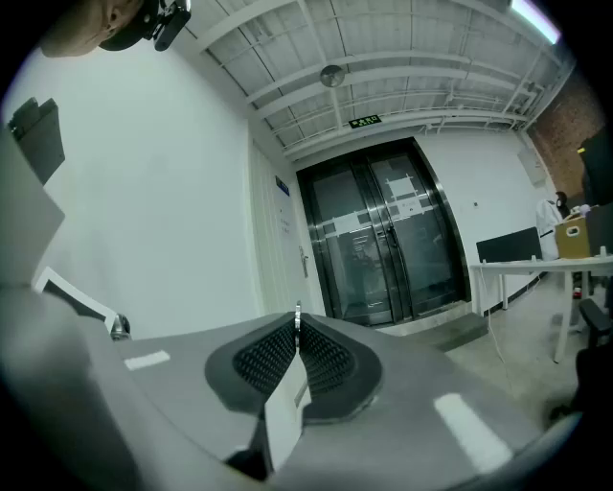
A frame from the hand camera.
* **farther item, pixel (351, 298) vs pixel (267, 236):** Pixel (351, 298)
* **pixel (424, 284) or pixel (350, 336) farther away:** Pixel (424, 284)
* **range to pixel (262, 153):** 1.2 meters
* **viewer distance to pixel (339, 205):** 1.9 meters
